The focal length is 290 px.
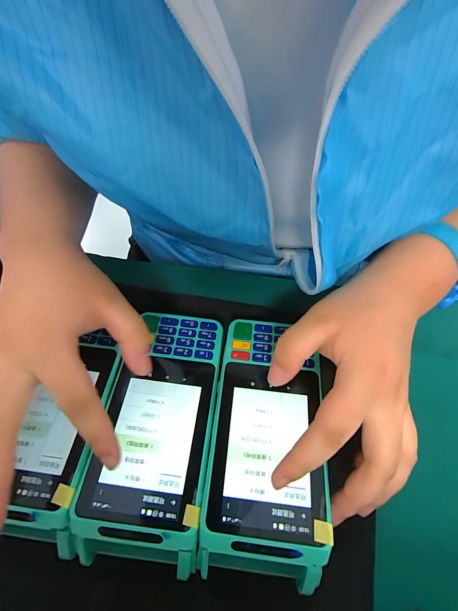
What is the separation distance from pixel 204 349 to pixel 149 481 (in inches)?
3.60

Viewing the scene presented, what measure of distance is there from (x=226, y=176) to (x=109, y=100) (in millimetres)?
69

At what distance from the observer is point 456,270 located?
0.685 feet

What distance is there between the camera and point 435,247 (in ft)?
0.68

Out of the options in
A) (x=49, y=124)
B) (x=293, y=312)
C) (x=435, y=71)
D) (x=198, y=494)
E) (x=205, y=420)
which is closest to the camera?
(x=435, y=71)

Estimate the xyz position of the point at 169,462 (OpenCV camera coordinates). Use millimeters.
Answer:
(-37, 98, 183)

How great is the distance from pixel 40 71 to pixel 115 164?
0.161 ft

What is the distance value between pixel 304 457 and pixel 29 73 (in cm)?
23.3

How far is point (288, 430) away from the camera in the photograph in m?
0.19

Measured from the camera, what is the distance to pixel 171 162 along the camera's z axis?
16.4 cm

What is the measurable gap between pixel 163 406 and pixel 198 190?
143 mm

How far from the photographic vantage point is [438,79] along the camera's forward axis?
0.424 feet

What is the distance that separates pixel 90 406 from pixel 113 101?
0.16 metres

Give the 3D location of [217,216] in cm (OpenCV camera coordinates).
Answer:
(-0.7, -5.4, 17.9)

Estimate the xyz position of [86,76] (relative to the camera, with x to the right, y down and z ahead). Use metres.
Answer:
(-0.071, -0.113, 0.145)

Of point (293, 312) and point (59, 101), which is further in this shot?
point (293, 312)

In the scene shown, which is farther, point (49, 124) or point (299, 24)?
point (49, 124)

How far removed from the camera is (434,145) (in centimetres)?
15.0

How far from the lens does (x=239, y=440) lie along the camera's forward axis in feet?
0.62

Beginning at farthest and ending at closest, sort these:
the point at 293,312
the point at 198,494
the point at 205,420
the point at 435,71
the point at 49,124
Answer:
the point at 293,312 → the point at 205,420 → the point at 198,494 → the point at 49,124 → the point at 435,71

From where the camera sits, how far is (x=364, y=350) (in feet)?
0.56

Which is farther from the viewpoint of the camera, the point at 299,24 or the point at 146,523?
the point at 146,523

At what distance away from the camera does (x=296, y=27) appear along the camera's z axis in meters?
0.13
